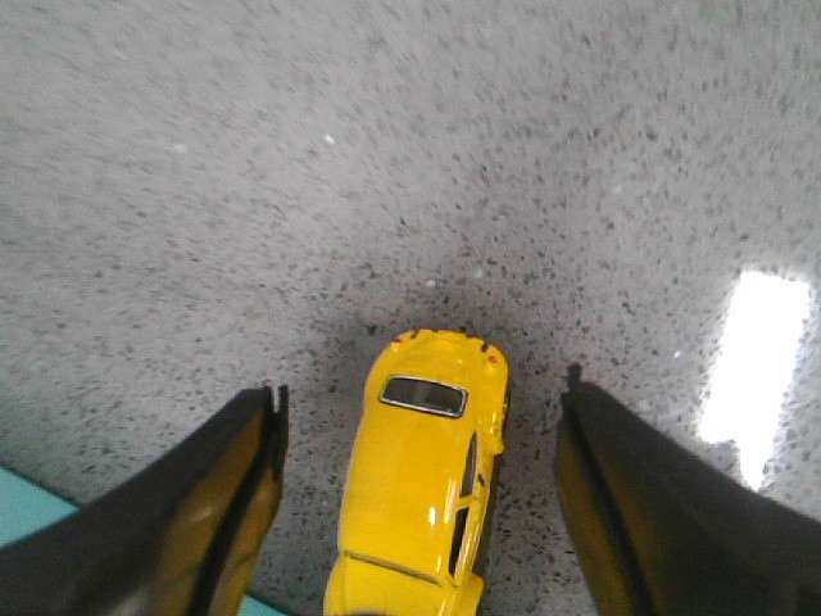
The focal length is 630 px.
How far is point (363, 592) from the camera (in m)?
0.166
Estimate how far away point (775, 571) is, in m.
0.061
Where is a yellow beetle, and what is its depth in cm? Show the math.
Position in the image: (429, 443)
Edge pixels: (349, 467), (490, 488)
Apparent span = √((490 - 349)² + (488 - 467)²) = 143 px
Actual span ≈ 4.1 cm
Distance = focal length · actual span / apparent span = 630 · 4.1 / 143 = 18.1 cm
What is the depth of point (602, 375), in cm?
20.8
